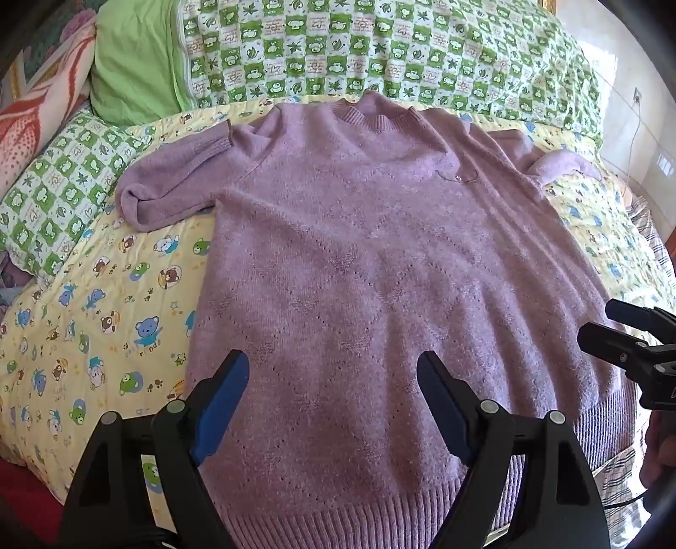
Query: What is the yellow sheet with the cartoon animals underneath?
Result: The yellow cartoon sheet is under a purple knitted sweater.
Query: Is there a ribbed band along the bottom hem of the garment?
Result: Yes, the bottom hem has a ribbed band.
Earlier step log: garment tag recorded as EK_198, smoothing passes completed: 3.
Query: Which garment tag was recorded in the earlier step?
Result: The recorded garment tag was EK_198.
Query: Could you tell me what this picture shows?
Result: A purple knitted sweater is spread out on a bed with a yellow cartoon-print sheet and green pillows, with black gripper jaws in the foreground and another gripper at the right edge.
Query: Quick one: depth of the spot at [388, 302]? Tell me briefly.
Result: Roughly 22.6 cm.
Query: Compared with the lilac knitted sweater at [359, 253], is the spot at [463, 441] farther from the camera?
Result: nope
